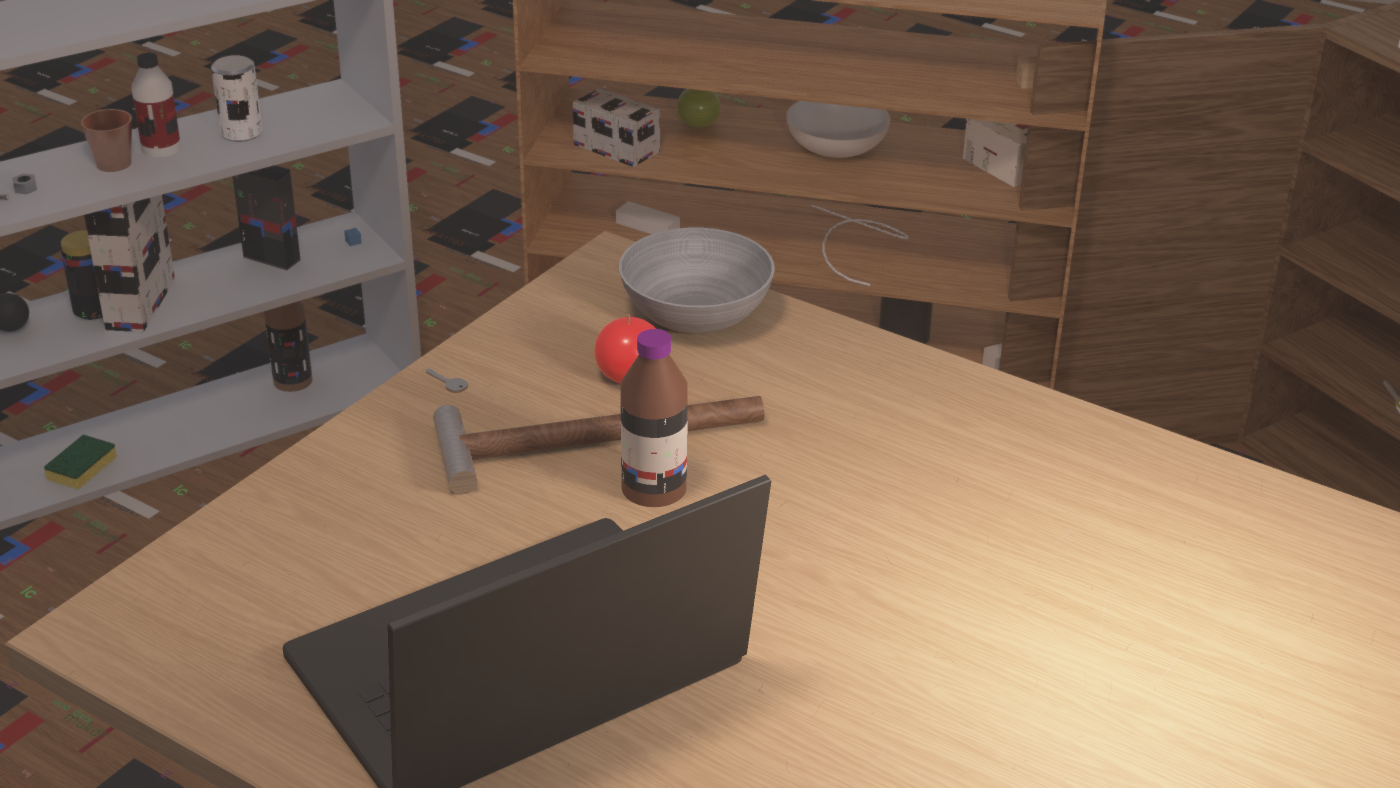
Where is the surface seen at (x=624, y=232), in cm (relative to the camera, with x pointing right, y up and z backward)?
(-12.6, 27.0, -329.7)

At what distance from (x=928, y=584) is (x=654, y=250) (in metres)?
0.559

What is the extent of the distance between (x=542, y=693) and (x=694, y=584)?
0.473 feet

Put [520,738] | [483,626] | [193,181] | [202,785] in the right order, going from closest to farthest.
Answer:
1. [483,626]
2. [520,738]
3. [202,785]
4. [193,181]

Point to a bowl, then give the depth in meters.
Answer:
[696,278], 2.129 meters

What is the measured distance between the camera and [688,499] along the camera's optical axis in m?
1.828

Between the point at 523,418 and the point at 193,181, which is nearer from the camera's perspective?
the point at 523,418

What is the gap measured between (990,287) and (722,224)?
0.470m

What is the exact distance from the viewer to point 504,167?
13.733 ft

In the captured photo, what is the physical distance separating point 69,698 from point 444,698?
1.267ft

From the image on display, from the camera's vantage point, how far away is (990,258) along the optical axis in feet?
10.637

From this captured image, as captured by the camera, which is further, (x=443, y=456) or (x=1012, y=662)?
(x=443, y=456)

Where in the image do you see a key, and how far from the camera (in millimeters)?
(450, 383), 1975 millimeters

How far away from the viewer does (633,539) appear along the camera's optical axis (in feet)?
4.787

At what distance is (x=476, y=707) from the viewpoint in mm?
1472

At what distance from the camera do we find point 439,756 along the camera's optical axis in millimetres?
1482

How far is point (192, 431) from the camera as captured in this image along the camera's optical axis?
3.354m

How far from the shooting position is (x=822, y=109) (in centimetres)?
325.0

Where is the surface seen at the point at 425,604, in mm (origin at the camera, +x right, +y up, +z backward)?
(-234, -179, -1683)
